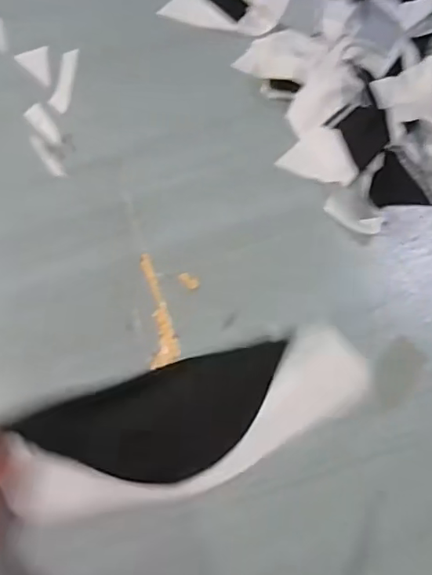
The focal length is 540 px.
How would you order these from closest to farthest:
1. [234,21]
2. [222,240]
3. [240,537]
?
[240,537]
[222,240]
[234,21]

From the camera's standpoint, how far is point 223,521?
0.664 metres

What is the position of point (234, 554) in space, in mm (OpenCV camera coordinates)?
(21, 303, 654)

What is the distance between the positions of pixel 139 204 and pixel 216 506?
389 mm

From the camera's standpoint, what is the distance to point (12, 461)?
0.645 metres

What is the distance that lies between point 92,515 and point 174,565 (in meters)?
0.109

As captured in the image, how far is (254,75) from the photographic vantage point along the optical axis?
2.732ft

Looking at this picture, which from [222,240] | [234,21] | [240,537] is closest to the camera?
[240,537]

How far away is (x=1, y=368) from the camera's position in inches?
25.91

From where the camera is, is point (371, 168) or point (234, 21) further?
point (234, 21)

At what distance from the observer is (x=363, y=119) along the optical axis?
78.7 cm

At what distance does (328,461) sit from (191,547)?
0.188m

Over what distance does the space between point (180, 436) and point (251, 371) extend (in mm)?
118

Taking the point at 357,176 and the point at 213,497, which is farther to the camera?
the point at 357,176

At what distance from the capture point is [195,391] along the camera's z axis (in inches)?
27.11

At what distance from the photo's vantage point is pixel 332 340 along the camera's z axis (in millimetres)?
699

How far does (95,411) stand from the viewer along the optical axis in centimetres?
67.1

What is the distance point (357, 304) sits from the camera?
71.8 cm

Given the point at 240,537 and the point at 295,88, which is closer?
the point at 240,537

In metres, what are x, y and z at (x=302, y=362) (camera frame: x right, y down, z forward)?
(0.107, 0.091, 0.694)

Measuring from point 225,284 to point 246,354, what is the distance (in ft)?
0.330

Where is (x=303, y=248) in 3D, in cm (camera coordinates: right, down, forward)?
(12.0, -5.5, 74.4)

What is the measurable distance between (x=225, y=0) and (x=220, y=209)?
1.263 feet
